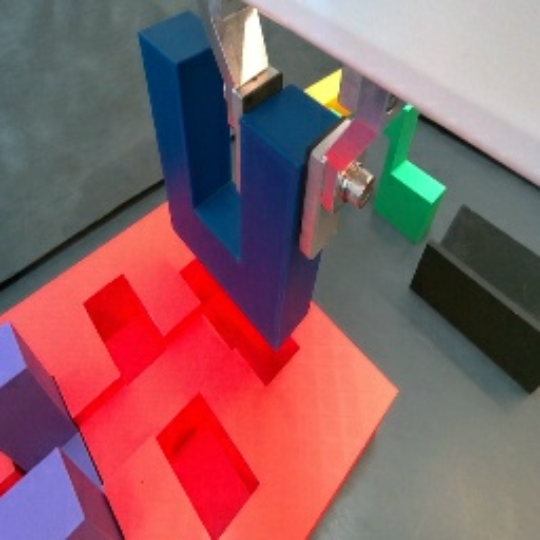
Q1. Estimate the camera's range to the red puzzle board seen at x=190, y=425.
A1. Roughly 24.1 centimeters.

